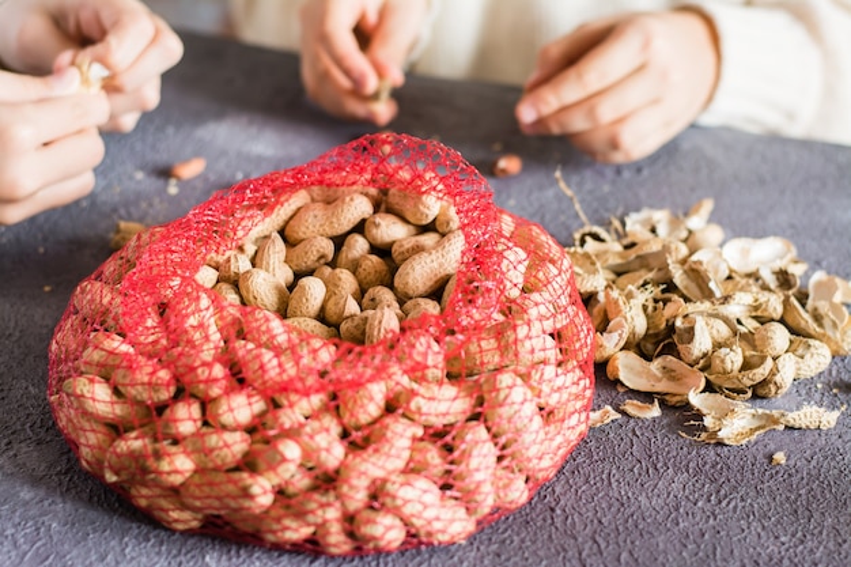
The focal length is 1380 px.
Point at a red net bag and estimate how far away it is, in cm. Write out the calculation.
Position in the image: (329, 359)
Edges: (52, 388), (590, 331)
Span in pixels = sqrt((590 - 52)^2 + (388 - 331)^2) = 541 px
Real span: about 24.0 cm
Depth = focal length * real span / span in pixels = 1380 * 24.0 / 541 = 61.2 cm
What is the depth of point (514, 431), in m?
0.603
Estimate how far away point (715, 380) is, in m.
0.680
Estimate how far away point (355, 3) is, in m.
0.900
